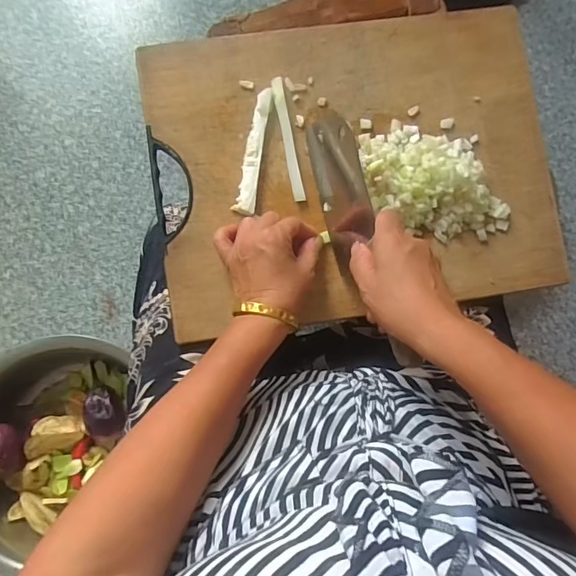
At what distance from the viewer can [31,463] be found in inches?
28.97

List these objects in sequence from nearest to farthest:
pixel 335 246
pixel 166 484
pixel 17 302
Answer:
pixel 166 484
pixel 335 246
pixel 17 302

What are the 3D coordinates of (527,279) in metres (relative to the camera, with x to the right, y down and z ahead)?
(0.241, -0.009, 0.476)

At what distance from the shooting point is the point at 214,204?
0.47 metres

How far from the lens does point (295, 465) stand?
311 mm

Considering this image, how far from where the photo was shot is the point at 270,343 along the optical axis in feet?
1.24

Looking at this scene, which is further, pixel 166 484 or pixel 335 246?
pixel 335 246

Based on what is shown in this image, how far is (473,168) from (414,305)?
0.684 ft

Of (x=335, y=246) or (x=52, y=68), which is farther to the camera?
(x=52, y=68)

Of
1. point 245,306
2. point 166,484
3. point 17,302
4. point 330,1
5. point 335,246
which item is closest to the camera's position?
point 166,484

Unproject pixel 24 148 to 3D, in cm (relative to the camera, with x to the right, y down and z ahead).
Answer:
(-47.7, -25.3, 85.7)

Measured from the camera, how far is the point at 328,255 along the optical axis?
462 millimetres

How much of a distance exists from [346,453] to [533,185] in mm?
343

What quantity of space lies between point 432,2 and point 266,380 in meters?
0.45

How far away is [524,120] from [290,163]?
246 millimetres

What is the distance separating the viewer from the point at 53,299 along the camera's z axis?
82.5cm

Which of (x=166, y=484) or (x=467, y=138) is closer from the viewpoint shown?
(x=166, y=484)

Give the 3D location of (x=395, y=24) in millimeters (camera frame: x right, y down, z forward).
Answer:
(112, -273, 491)

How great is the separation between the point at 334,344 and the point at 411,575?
1.097 feet

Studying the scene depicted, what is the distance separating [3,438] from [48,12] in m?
0.77

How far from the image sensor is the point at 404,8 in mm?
521

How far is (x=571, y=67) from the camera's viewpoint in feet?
3.06

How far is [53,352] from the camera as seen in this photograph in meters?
0.73
